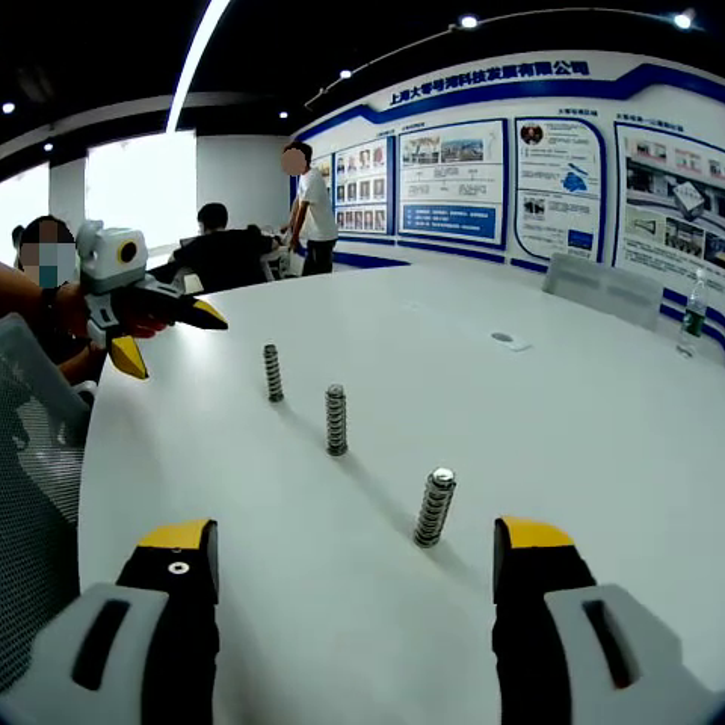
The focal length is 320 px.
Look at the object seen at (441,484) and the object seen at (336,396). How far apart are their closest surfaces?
9.3cm
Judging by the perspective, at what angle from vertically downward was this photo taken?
65 deg
